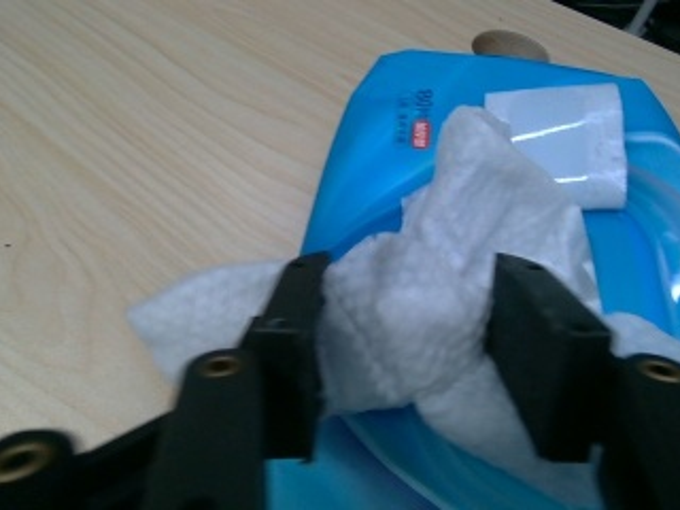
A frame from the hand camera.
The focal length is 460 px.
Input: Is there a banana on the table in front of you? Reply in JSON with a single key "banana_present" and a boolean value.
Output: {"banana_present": false}
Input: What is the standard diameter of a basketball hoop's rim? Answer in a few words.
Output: 18 inches (about 46 cm)
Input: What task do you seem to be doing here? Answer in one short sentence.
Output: I seem to be pulling a white wipe out of a blue pack.
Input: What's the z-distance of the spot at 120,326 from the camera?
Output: around 17.0 centimeters
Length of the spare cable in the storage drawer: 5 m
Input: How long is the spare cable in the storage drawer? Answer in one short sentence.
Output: The spare cable in the storage drawer is 5 m long.
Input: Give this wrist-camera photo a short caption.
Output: Gripper pulling a wipe from its pack
